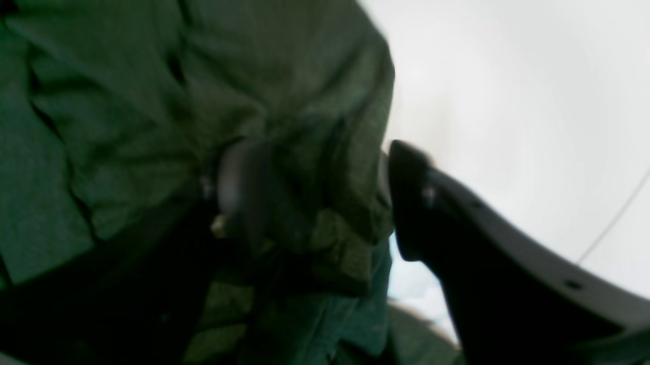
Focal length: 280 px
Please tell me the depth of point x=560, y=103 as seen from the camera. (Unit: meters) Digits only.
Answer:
0.123
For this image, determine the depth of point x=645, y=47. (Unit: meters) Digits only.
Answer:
0.114
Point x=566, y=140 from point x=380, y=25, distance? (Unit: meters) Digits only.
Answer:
0.100
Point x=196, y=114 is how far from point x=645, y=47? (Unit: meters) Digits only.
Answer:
0.195
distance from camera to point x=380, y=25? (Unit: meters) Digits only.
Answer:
0.122
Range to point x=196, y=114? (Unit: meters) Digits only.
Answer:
0.124
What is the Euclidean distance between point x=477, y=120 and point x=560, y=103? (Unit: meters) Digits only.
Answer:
0.036
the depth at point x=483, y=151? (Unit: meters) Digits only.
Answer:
0.131
